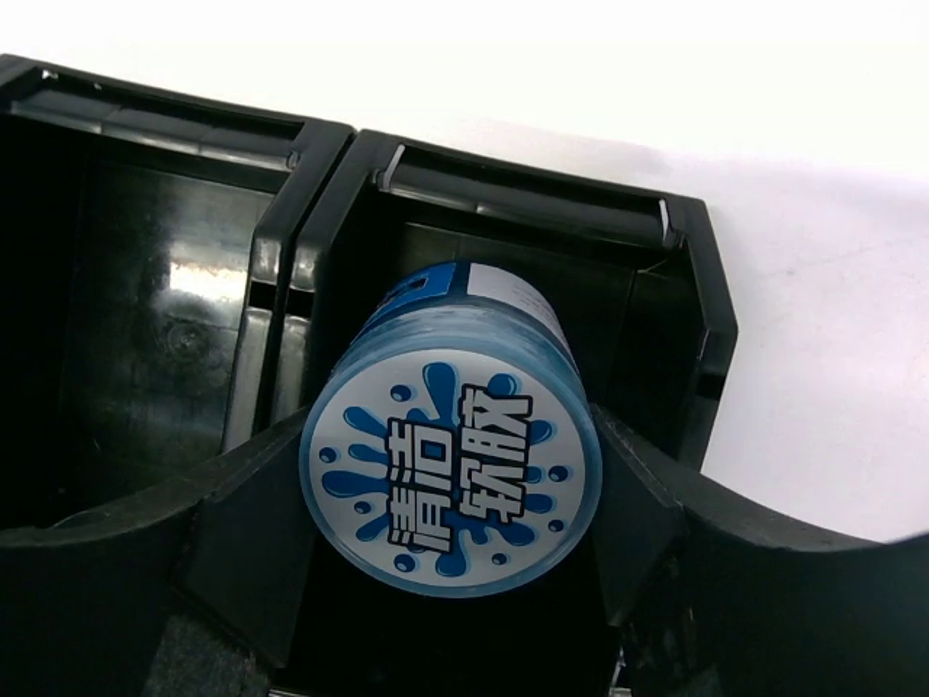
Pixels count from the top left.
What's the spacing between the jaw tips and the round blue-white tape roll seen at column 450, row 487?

3.4 centimetres

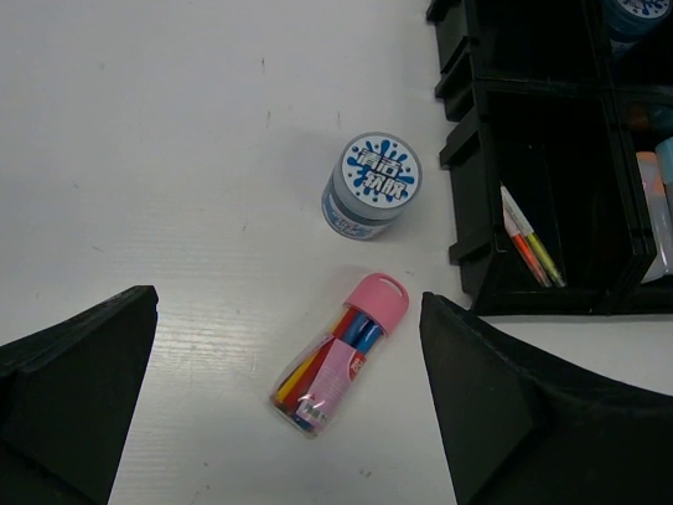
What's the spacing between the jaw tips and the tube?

20.5 centimetres

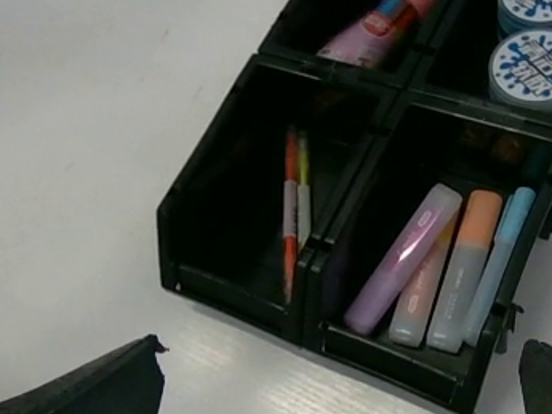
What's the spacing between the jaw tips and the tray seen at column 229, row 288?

28.9 centimetres

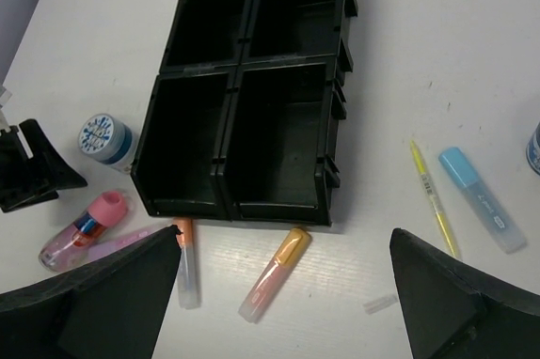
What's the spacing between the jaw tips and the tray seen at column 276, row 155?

32.7 centimetres

